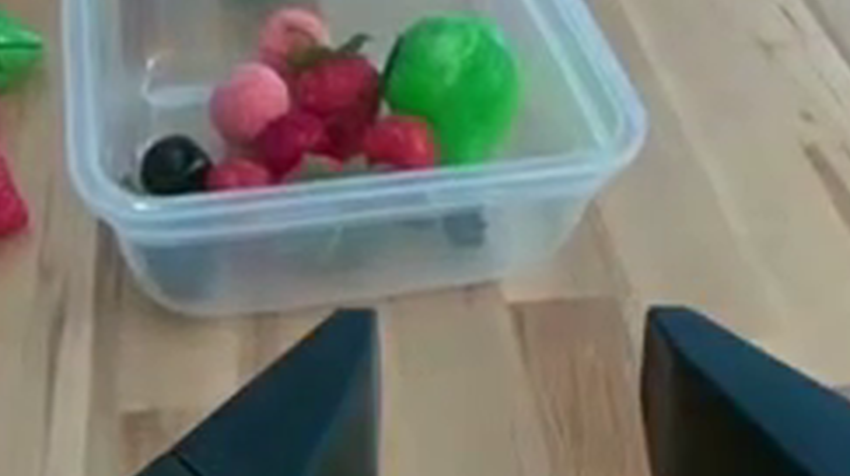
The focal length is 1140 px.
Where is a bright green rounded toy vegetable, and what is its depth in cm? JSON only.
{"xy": [449, 71], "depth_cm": 38.4}
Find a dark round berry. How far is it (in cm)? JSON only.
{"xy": [176, 162], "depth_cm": 37.2}
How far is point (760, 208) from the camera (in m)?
0.41
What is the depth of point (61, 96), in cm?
43.0
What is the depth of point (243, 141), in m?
0.40
